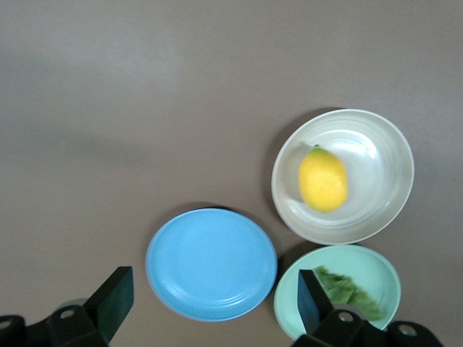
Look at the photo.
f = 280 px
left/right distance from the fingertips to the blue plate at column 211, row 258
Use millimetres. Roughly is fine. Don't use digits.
Left by twenty-five millimetres.
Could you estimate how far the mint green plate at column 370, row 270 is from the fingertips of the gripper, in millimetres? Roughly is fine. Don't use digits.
Three hundred sixty-six millimetres.
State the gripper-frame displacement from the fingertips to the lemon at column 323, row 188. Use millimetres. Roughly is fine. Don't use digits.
Right by one hundred twenty-three millimetres; up by thirty-one millimetres; forward by one hundred ninety-two millimetres.
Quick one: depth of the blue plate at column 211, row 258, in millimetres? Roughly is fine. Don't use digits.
Four hundred forty-four millimetres.
